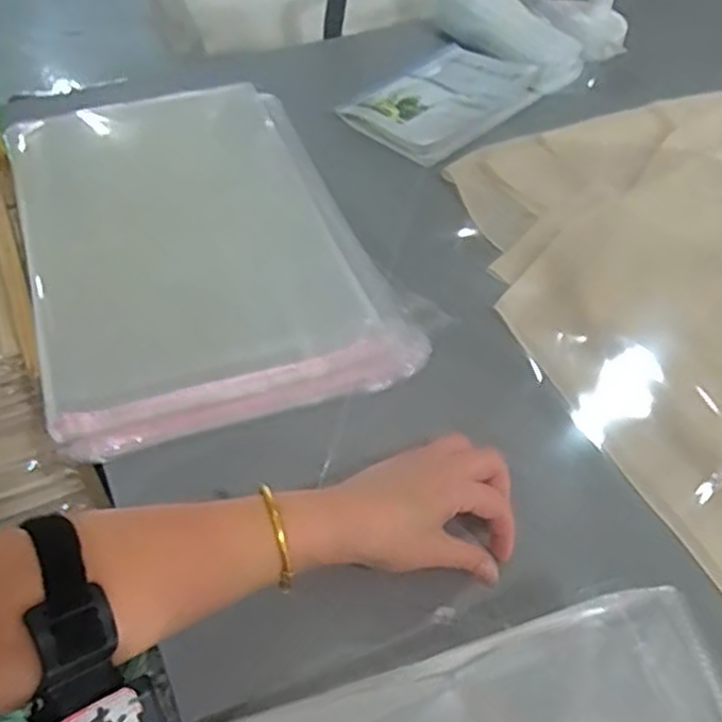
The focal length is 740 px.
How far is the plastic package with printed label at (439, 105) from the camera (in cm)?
84.9
